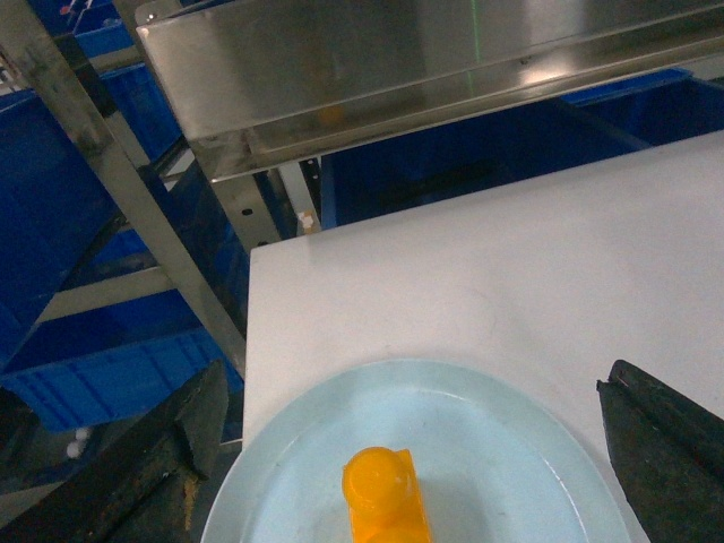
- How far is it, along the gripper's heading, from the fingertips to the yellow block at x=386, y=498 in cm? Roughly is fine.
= 3
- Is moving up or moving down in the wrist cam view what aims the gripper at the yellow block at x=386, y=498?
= down
